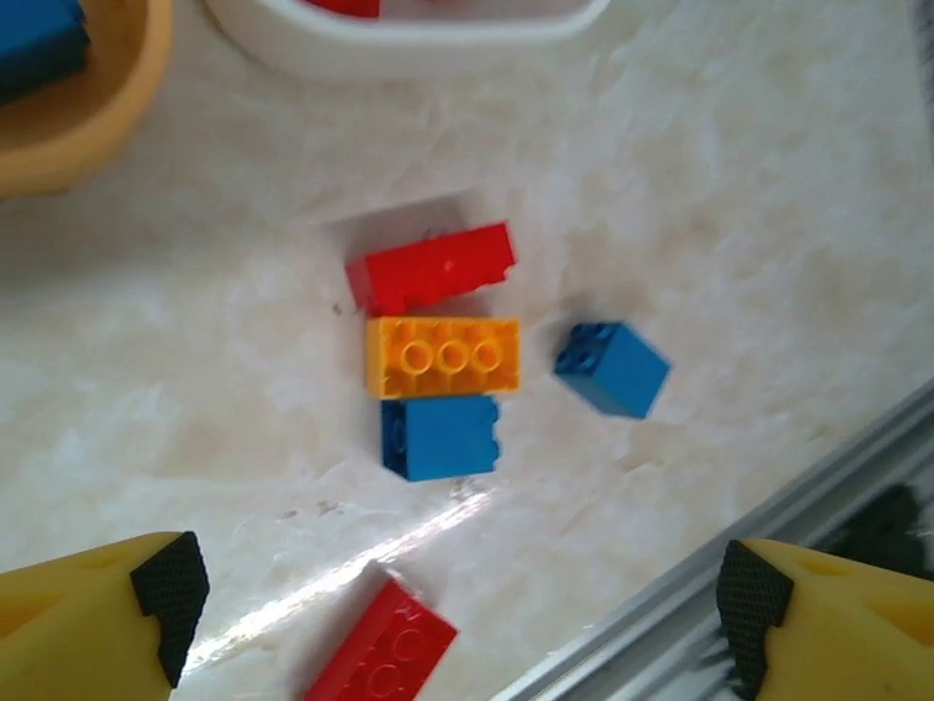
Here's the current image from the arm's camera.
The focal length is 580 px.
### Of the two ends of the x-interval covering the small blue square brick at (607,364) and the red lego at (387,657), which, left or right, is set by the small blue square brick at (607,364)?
right

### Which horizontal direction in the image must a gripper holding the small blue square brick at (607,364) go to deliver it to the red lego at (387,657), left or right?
left

